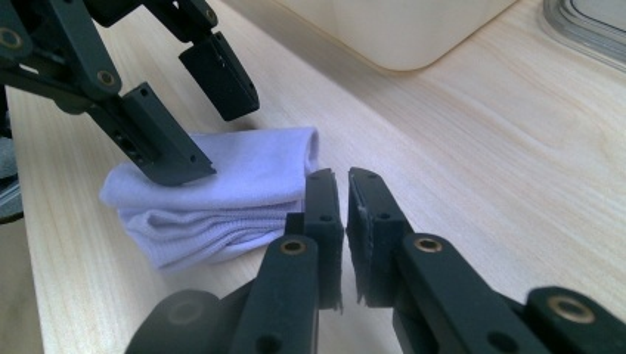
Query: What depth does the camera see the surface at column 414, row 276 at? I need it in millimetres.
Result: 59 mm from the camera.
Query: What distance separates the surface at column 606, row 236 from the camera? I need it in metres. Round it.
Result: Its depth is about 0.12 m.
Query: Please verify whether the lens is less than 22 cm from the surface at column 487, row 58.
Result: yes
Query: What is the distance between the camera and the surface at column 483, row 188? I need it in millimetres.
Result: 139 mm.
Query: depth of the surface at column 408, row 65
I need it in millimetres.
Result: 174 mm, roughly.
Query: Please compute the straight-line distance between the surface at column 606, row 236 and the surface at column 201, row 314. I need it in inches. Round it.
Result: Estimated: 6 in.
